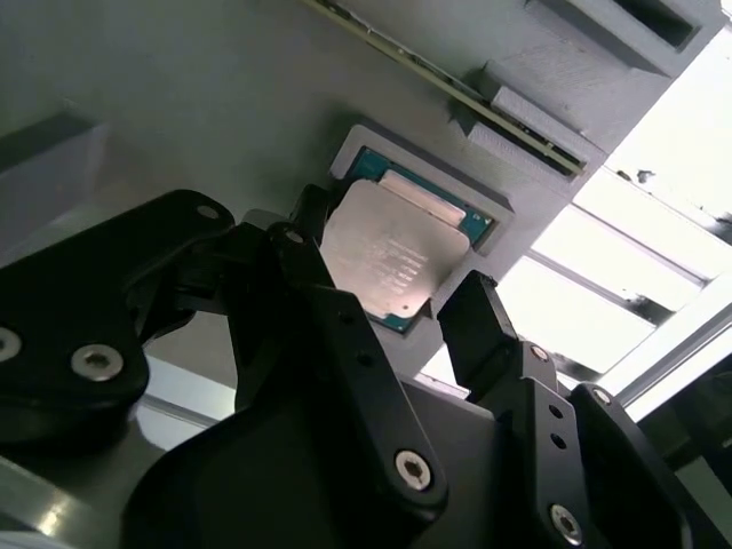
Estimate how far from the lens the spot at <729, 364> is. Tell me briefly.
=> 1248mm.
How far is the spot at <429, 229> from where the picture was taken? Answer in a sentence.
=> The camera is 141mm from the spot at <429, 229>.
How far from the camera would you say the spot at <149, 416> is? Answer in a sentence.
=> Its depth is about 226mm.
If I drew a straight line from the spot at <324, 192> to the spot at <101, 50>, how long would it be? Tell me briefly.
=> Best guess: 76mm.
